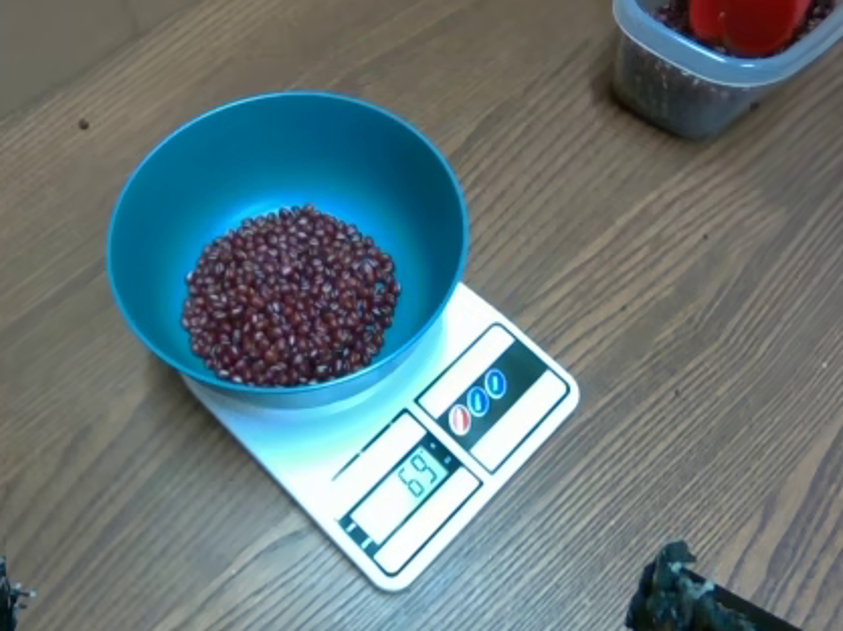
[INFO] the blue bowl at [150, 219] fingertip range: 27.6 cm
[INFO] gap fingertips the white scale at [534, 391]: 27.8 cm
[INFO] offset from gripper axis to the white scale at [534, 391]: 10.8 cm right, 9.6 cm down
